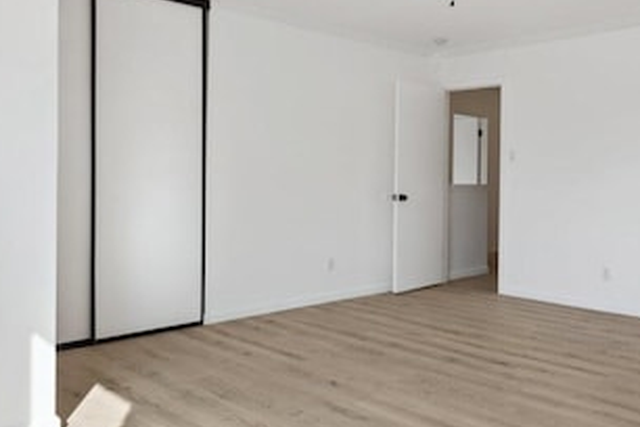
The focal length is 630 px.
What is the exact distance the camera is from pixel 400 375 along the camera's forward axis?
153 inches

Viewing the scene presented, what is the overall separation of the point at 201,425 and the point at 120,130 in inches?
99.5

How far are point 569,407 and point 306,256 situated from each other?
323 centimetres

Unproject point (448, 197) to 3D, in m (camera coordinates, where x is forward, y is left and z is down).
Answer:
(7.20, -1.52, -0.18)

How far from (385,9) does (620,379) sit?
11.3 feet

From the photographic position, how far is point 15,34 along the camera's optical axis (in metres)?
3.02

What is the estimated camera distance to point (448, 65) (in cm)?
693

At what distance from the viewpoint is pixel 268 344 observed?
4.76 m

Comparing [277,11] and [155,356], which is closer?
[155,356]

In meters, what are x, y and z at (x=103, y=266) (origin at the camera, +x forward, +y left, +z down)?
(4.95, 1.50, 0.37)

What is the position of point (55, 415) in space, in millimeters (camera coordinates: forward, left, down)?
(3279, 1192, 934)

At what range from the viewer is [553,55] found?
5.83 metres

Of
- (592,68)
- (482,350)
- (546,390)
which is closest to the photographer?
(546,390)

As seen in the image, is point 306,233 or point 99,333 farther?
point 306,233

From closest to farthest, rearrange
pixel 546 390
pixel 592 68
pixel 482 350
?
pixel 546 390 < pixel 482 350 < pixel 592 68

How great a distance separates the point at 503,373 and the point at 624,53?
325 cm

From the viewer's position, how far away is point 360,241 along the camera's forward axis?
6.45 metres

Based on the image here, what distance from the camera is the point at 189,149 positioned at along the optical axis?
5.31m

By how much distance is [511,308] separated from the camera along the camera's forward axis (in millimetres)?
5709

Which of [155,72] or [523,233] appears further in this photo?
[523,233]

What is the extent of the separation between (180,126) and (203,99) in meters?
0.30

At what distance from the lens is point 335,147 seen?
620cm

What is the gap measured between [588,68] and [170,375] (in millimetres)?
4364
